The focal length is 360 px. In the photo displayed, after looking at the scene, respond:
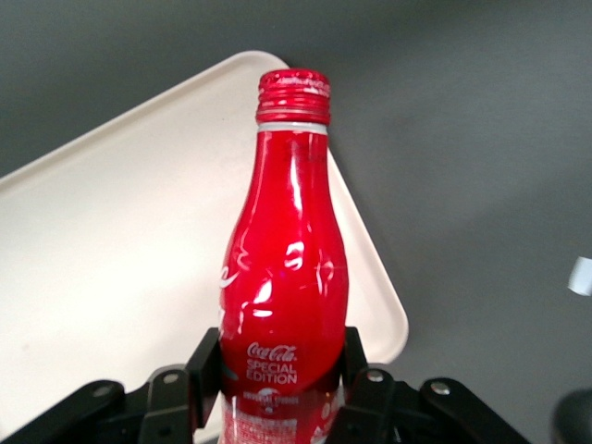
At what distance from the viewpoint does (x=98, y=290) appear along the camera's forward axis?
0.970 ft

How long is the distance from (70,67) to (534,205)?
0.379m

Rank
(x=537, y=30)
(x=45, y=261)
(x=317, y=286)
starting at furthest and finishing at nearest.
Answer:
(x=45, y=261), (x=537, y=30), (x=317, y=286)

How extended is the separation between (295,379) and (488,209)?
22.8 cm

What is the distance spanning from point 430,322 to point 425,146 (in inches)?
5.58

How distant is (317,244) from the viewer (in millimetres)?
122

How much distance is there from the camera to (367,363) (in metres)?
0.117

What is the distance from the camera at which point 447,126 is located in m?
0.274

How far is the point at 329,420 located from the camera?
130mm

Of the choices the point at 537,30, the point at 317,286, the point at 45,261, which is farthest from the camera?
the point at 45,261

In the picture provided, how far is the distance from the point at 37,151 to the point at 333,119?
0.783ft

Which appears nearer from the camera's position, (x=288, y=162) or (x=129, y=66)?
(x=288, y=162)

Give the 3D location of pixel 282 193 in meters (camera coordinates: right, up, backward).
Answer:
(-0.006, 0.010, -0.121)

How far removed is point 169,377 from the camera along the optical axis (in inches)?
4.20

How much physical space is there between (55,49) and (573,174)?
0.414 meters

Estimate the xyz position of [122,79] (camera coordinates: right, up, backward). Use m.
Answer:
(-0.139, 0.112, -0.277)

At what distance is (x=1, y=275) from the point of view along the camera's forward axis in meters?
0.297

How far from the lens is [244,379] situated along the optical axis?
124 millimetres

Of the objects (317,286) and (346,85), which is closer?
(317,286)

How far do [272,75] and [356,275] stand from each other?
0.197 metres

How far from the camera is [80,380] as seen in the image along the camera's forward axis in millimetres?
306

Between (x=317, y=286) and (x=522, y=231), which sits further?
(x=522, y=231)

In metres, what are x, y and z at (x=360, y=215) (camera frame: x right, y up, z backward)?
(0.048, 0.006, -0.283)
